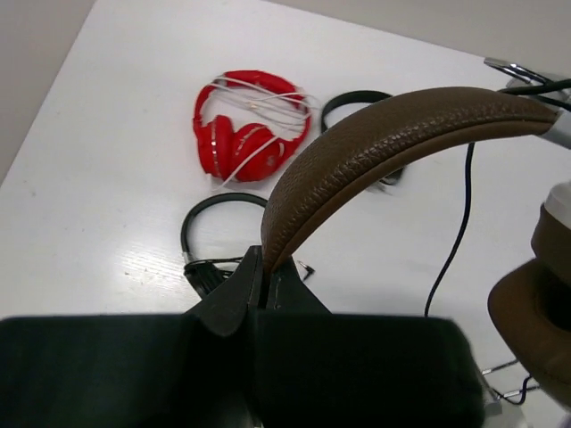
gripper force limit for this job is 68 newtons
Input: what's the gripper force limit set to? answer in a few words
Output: 68 newtons
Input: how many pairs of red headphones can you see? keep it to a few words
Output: just one pair
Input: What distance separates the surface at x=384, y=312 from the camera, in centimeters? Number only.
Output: 50.2
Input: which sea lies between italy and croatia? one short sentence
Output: the adriatic sea lies between italy and croatia.
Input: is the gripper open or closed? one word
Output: closed
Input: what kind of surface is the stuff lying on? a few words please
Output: a shiny white tabletop
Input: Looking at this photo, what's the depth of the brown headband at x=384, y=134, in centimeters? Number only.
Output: 10.7
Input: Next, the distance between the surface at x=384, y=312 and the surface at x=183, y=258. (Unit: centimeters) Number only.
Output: 29.8
